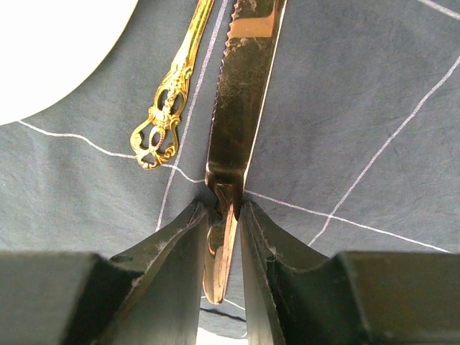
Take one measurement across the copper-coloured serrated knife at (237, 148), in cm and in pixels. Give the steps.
Actual size: about 1.9 cm
Opposite edges: (210, 143), (252, 152)
Apparent size = sqrt((252 - 210)^2 + (152 - 143)^2) = 43 px
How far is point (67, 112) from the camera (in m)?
0.120
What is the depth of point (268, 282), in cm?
5.8
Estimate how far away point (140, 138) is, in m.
0.126
